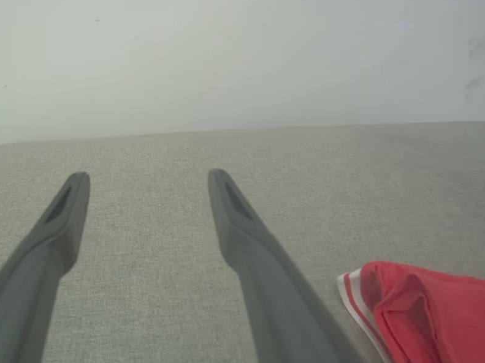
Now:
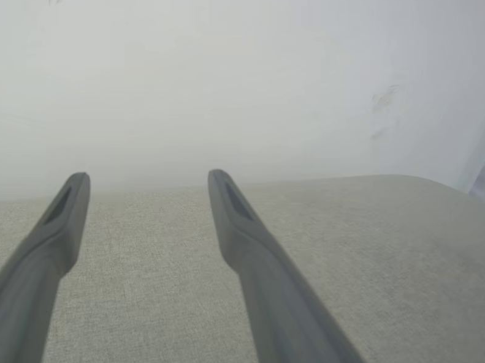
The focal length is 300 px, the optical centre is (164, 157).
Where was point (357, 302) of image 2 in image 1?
[428, 205]
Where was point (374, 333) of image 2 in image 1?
[441, 226]
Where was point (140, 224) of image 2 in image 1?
[233, 145]
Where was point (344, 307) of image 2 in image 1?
[416, 207]
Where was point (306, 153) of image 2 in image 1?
[391, 99]
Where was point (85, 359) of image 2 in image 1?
[205, 218]
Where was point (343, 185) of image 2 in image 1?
[427, 125]
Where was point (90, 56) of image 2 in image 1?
[183, 6]
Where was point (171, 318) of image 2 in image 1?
[266, 201]
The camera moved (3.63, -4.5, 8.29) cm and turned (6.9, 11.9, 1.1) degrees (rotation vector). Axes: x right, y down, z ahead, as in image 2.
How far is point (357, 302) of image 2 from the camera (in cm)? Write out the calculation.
In image 1: (428, 205)
Lens distortion: too large to triangulate
Estimated depth ≈ 26.0 cm
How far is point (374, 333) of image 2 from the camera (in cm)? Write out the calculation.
In image 1: (441, 226)
Lens distortion: too large to triangulate
Estimated depth ≈ 23.2 cm
